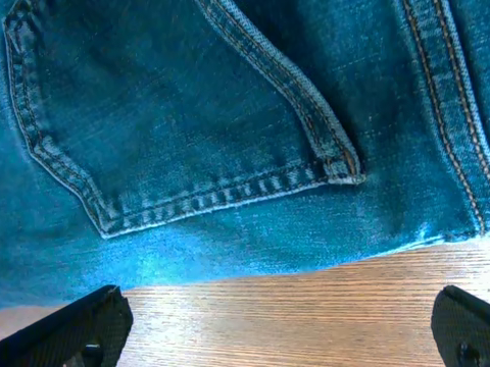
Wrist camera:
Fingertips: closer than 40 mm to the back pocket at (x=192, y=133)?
No.
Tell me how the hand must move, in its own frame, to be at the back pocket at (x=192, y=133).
41 mm left, 28 mm up, 79 mm forward.
